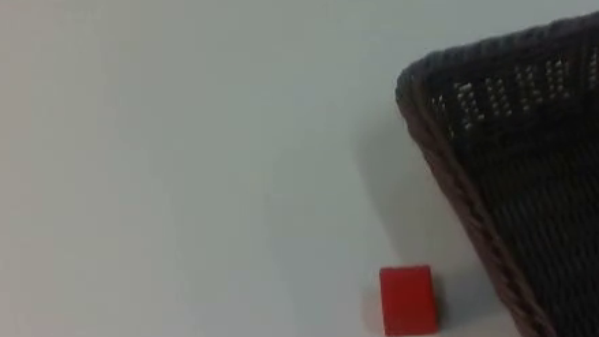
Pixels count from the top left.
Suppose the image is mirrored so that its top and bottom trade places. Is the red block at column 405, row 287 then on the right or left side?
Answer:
right
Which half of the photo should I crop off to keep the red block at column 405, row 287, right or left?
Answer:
left
